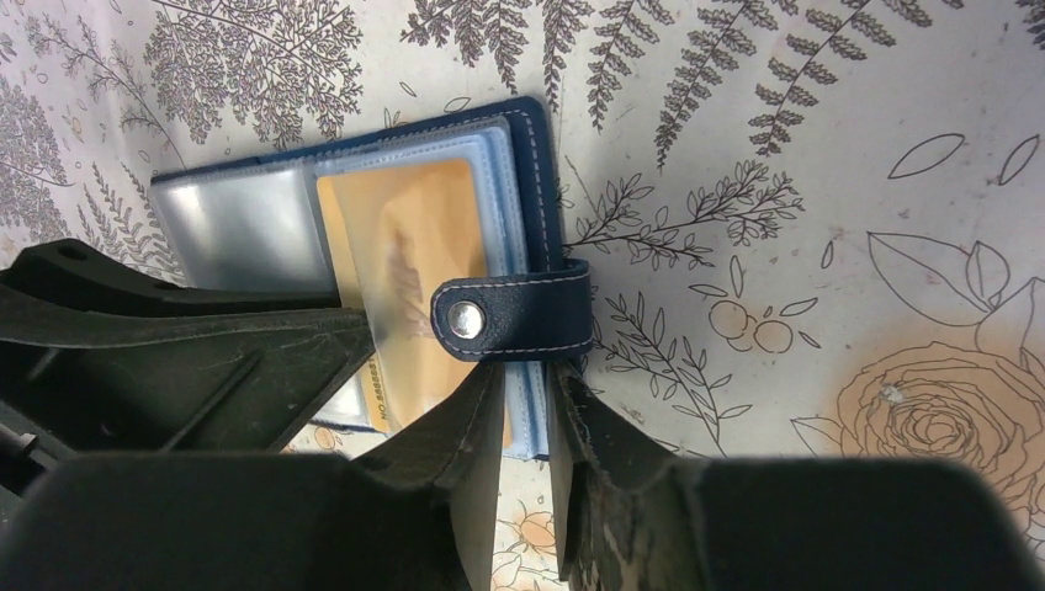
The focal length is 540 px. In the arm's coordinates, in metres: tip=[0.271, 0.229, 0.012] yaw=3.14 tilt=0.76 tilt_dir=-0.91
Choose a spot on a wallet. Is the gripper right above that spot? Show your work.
Wallet: at (237, 209)
Spot straight below the gripper: (524, 367)
Error right in the image ≈ -0.109 m
Error up in the image ≈ 0.039 m
Image right, in the arm's axes = (cos(yaw), sin(yaw)) = (cos(3.14), sin(3.14)) = (-1.000, 0.002)
Image up, in the arm's axes = (-sin(yaw), cos(yaw)) = (-0.002, -1.000)
Move = error right × image right + error up × image up = -0.109 × (-1.000, 0.002) + 0.039 × (-0.002, -1.000) = (0.109, -0.039) m
Target = tip + move = (0.271, 0.229) + (0.109, -0.039) = (0.380, 0.190) m
Length of the move = √(0.109² + (-0.039)²) = 0.116 m
Lined up (within 0.02 m)? 0.116 ≥ 0.02, so no
